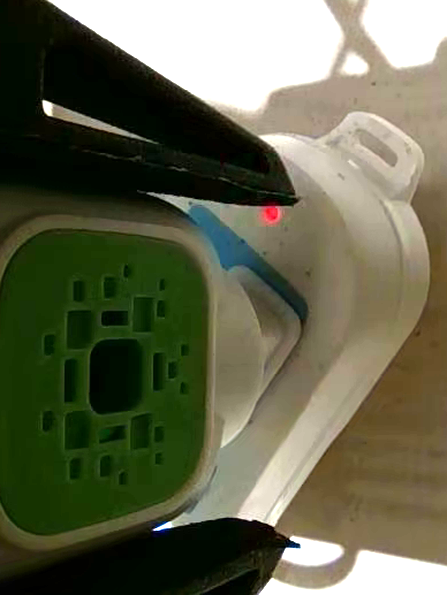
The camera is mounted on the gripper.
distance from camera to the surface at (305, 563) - 20 centimeters
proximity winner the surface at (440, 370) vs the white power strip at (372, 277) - The white power strip at (372, 277)
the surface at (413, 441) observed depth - 18 centimeters
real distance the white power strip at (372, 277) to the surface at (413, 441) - 6 centimeters
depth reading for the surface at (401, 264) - 15 centimeters
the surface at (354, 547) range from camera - 19 centimeters
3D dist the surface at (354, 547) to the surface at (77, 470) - 13 centimeters
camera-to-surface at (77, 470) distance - 8 centimeters
